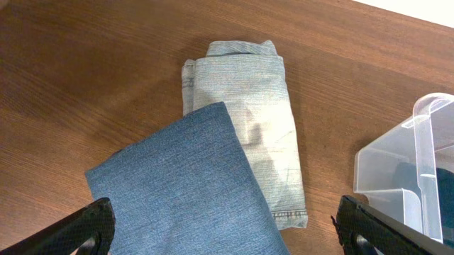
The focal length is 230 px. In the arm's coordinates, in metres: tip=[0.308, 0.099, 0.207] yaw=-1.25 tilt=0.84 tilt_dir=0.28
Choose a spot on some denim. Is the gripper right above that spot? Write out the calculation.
Denim: at (177, 181)
Going straight down, the gripper lands at: (219, 216)
Error right in the image ≈ -0.042 m
Error up in the image ≈ 0.032 m
Image right, in the arm's axes = (cos(yaw), sin(yaw)) = (cos(-1.25), sin(-1.25)) = (0.315, -0.949)
Image up, in the arm's axes = (-sin(yaw), cos(yaw)) = (0.949, 0.315)
Move = error right × image right + error up × image up = -0.042 × (0.315, -0.949) + 0.032 × (0.949, 0.315) = (0.017, 0.050) m
New position = tip + move = (0.308, 0.099) + (0.017, 0.050) = (0.325, 0.149) m
Length of the move = √(0.017² + 0.050²) = 0.053 m
Lined up (within 0.02 m)? 0.053 ≥ 0.02, so no
